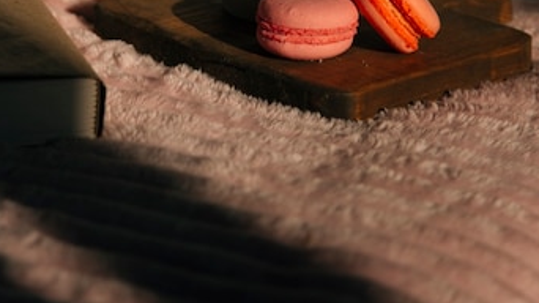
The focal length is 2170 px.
checking depth order, the surface at (442, 292) or the orange macaron @ (393, 3) nearer the camera? Answer in JSON.
Answer:
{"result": "surface at (442, 292)"}
How far do you reckon the pink macaron @ (306, 22) is from the orange macaron @ (393, 3) (mm)? Answer in JSON.
Answer:
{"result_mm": 46}
Can you estimate how far the surface at (89, 239) is from the wooden serving board @ (339, 76) (mm)? Answer in JSON.
Answer:
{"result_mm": 154}
What is the true 3D distance from the surface at (186, 48) to the surface at (224, 97) (mm)? Answer in JSON.
Answer:
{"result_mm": 40}
